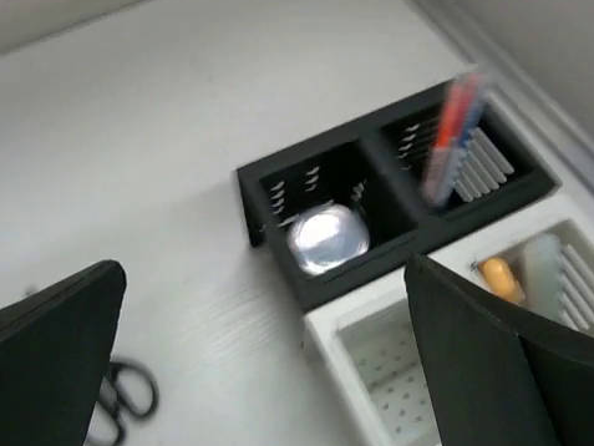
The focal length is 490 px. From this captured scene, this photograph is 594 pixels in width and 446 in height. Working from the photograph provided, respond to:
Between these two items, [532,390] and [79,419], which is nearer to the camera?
[532,390]

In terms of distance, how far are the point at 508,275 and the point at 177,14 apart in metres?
0.471

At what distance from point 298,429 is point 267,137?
27.0 centimetres

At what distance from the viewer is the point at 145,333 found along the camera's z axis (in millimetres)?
408

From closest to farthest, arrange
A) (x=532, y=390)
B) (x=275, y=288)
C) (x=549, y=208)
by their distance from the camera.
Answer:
1. (x=532, y=390)
2. (x=549, y=208)
3. (x=275, y=288)

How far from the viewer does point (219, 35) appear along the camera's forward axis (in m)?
0.554

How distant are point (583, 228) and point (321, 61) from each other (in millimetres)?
328

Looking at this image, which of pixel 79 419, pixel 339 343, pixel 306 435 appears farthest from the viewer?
pixel 306 435

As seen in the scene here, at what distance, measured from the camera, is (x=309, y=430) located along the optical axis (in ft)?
1.245

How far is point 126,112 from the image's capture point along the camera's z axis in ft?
1.656

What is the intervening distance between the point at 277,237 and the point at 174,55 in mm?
329

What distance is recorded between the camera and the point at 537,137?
1.731 feet

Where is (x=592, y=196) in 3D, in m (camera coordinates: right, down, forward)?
(0.297, -0.027, 0.500)

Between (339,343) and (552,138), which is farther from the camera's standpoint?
(552,138)

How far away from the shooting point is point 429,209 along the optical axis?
31.6 cm

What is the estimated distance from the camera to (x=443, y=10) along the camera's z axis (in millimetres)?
602

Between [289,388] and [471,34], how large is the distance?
460 millimetres

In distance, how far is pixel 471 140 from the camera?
1.199 ft

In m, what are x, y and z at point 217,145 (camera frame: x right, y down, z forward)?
(-0.080, -0.078, 0.489)

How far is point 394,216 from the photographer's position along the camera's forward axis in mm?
337

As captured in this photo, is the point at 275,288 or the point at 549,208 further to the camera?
the point at 275,288

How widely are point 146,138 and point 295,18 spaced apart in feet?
0.753

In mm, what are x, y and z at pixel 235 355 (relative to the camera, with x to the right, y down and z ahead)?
(-50, 107, 402)
